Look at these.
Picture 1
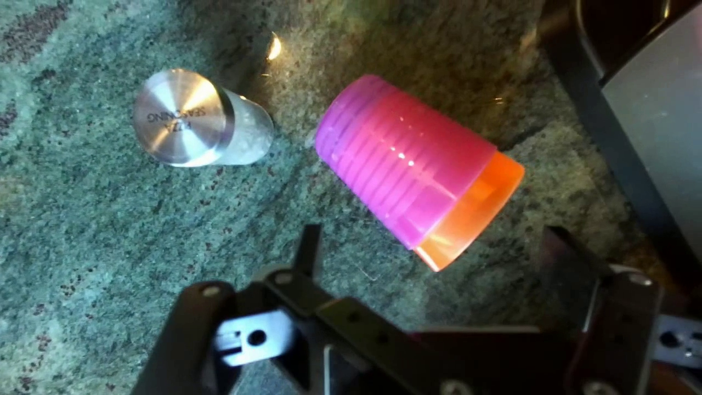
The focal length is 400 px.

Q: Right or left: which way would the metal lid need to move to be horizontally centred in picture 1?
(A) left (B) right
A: B
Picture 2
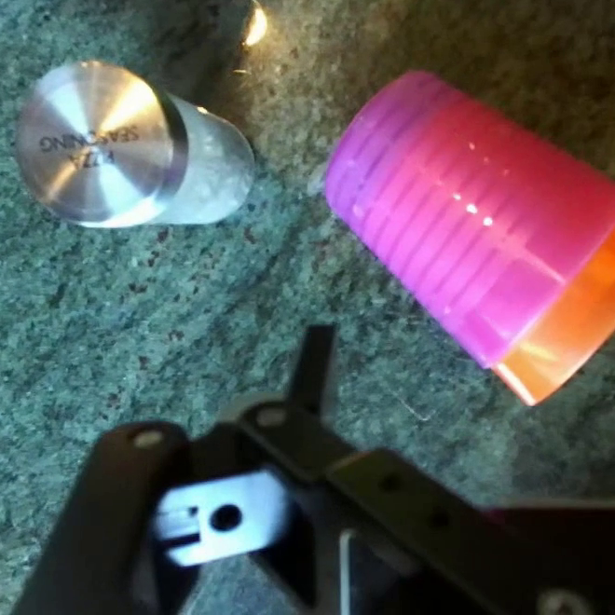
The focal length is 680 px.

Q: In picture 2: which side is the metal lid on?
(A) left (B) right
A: A
